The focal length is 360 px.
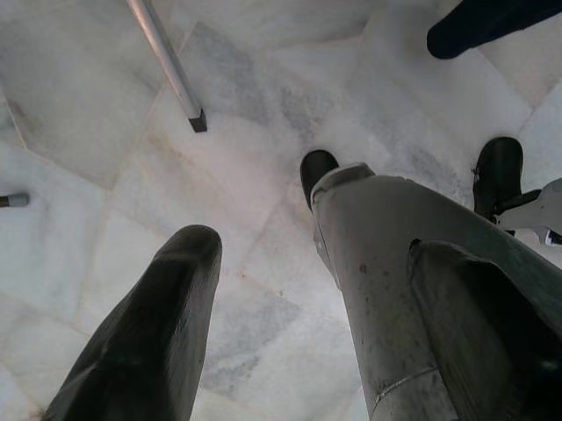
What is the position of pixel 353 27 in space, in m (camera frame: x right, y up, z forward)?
(0.112, 0.302, 0.583)

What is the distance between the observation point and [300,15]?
582 mm

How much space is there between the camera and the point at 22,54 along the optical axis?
60.9 centimetres

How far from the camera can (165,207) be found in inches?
25.56

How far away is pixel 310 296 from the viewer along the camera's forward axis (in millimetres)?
668

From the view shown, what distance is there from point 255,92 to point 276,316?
40.9 centimetres

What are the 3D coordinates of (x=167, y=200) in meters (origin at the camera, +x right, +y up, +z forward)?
(-0.213, 0.020, 0.646)

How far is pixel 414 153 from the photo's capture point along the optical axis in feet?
2.027

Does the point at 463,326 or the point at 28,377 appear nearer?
the point at 463,326

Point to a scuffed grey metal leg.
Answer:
[386, 288]

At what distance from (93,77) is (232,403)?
2.183 ft

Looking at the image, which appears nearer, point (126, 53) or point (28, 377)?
point (126, 53)

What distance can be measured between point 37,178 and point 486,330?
2.518 feet

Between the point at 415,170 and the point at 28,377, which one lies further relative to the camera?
the point at 28,377

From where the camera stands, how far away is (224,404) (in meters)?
0.719

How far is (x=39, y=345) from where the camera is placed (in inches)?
28.27

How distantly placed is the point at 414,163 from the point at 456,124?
0.305 ft

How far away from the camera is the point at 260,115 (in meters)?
0.613
